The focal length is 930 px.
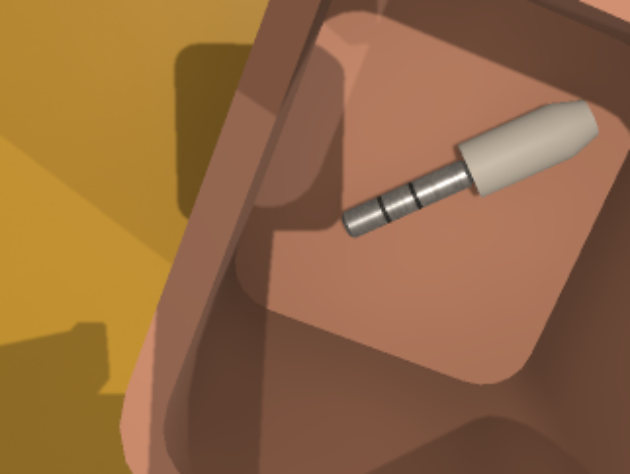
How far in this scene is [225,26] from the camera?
20.4 centimetres

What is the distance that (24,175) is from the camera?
21.6 cm

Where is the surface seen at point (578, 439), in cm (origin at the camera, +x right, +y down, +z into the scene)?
(5.1, 3.9, 17.5)

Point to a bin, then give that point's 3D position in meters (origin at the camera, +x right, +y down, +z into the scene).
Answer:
[511,318], at (0.047, 0.019, 0.217)

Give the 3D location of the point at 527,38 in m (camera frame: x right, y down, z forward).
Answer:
(0.046, -0.043, 0.199)

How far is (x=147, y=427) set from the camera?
140mm

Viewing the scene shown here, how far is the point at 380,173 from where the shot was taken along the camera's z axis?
20.9 cm

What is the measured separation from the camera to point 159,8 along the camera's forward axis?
204 mm

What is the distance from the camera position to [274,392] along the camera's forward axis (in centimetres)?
18.2

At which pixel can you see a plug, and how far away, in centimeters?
(488, 163), 19.4 centimeters

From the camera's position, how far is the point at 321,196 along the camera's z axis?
0.21 meters

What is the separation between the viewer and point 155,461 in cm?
14.1
